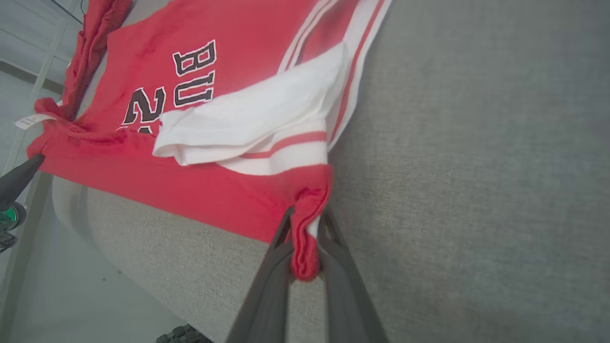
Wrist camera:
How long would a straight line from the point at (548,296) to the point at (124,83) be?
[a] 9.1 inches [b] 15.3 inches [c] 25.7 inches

b

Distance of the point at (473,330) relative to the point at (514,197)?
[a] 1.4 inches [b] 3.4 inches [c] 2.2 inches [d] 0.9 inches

c

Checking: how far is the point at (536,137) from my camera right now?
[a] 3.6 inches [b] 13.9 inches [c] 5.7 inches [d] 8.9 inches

a

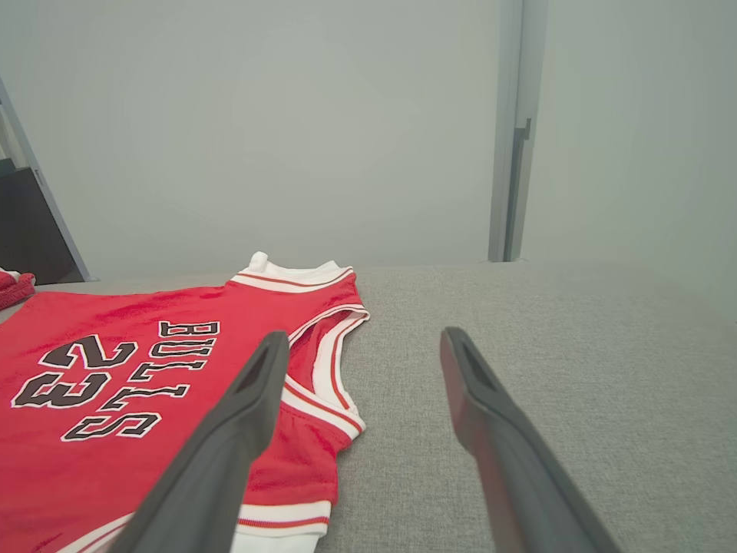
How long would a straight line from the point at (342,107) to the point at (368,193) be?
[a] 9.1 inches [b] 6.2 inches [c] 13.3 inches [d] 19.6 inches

b

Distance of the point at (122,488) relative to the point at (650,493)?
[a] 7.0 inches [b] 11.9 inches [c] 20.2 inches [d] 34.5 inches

b

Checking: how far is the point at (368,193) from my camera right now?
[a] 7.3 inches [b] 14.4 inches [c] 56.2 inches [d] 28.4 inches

d

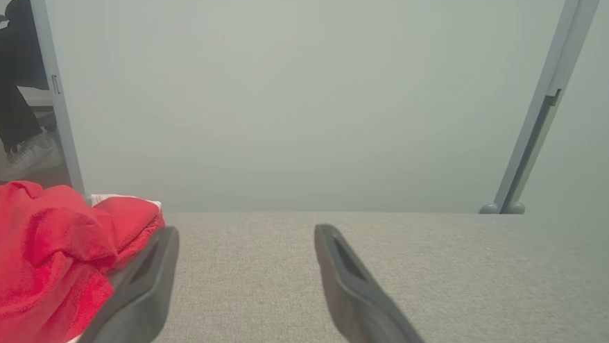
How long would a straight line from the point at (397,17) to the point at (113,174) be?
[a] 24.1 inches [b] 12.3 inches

a

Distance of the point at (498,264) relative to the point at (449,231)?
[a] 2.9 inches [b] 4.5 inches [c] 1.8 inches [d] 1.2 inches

a

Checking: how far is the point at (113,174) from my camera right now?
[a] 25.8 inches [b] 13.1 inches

a

